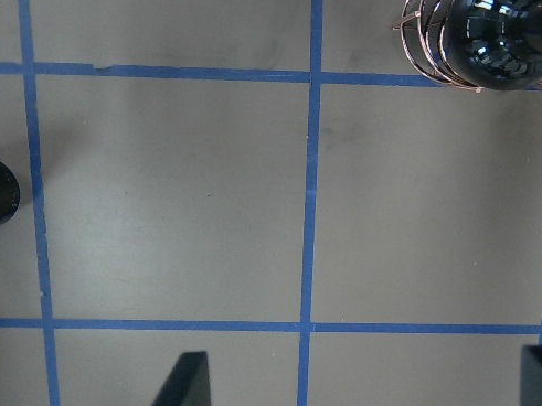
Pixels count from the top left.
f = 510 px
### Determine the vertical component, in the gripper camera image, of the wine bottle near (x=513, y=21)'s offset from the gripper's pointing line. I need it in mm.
Up 125 millimeters.

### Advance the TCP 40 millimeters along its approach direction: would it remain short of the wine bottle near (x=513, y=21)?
Yes.

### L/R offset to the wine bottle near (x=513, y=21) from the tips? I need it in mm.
Right 84 millimeters.

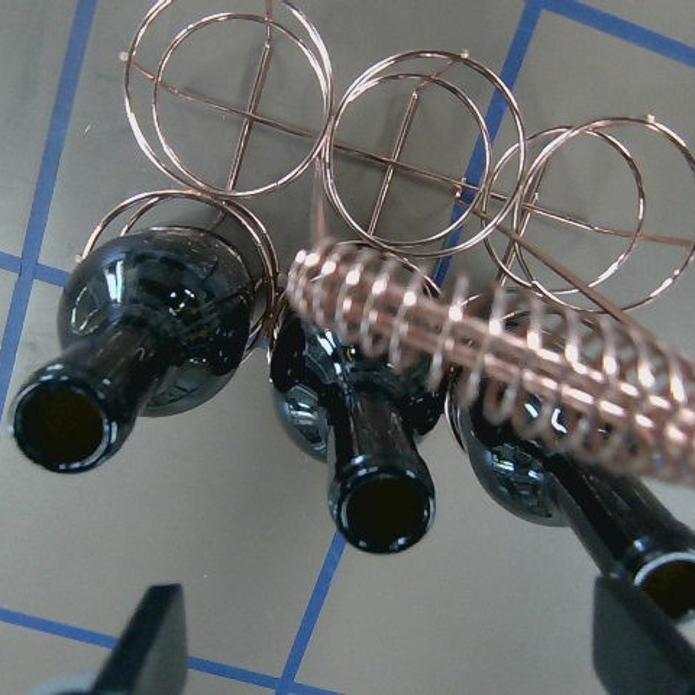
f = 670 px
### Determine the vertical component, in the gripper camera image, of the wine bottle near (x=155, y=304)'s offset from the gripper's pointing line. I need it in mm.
Up 67 millimeters.

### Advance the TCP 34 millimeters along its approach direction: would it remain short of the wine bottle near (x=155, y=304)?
Yes.

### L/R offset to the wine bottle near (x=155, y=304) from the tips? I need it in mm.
Left 72 millimeters.

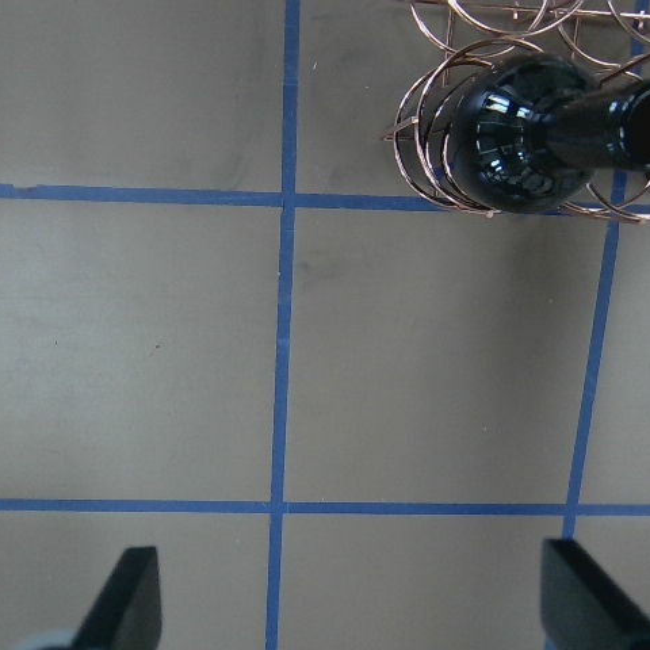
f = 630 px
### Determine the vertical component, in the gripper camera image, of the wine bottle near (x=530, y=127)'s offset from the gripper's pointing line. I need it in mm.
Up 131 millimeters.

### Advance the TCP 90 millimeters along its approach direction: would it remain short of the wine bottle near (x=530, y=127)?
Yes.

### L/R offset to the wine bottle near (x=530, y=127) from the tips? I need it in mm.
Right 83 millimeters.

